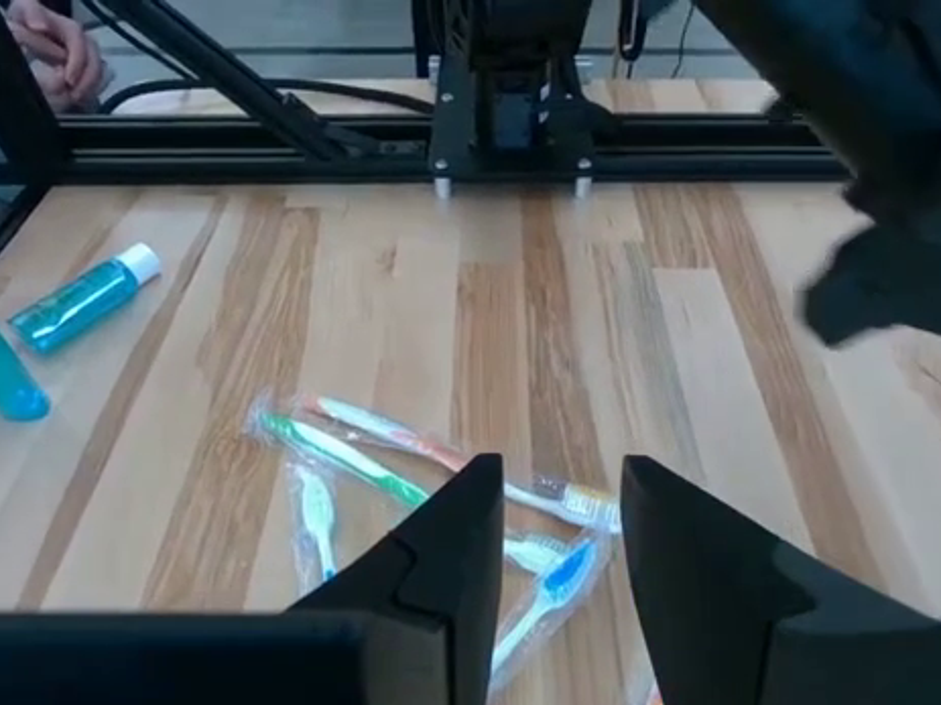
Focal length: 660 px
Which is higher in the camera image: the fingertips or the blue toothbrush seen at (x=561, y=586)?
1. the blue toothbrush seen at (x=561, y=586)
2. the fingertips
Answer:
2. the fingertips
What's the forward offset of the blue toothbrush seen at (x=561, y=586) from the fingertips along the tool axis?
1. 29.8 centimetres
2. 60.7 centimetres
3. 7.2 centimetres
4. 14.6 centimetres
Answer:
4. 14.6 centimetres
